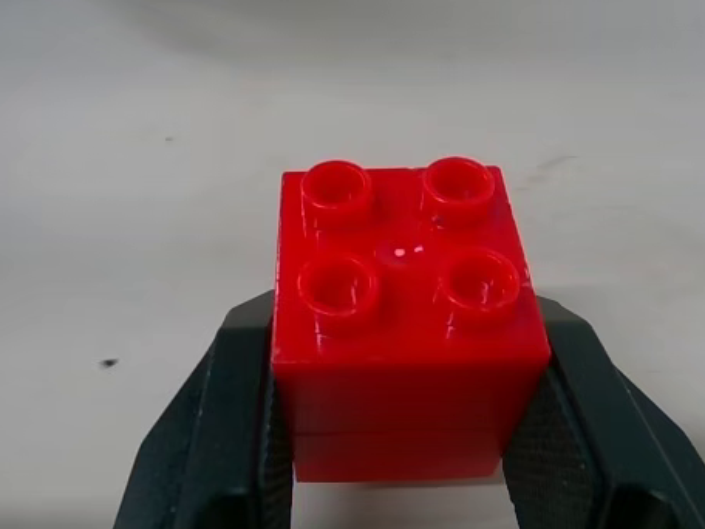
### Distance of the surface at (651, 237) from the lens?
14.2 centimetres

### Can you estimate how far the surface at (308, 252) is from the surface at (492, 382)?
2.7 centimetres

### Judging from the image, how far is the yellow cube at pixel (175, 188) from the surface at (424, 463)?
I can't spot any yellow cube.

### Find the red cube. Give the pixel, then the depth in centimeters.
(402, 317), 7.1 centimetres

